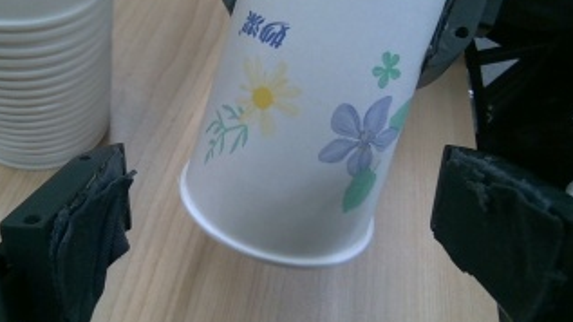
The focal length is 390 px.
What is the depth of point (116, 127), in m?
0.223
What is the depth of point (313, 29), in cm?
9.2
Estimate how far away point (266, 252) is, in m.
0.113
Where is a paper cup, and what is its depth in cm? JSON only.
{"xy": [337, 15], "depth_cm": 9.0}
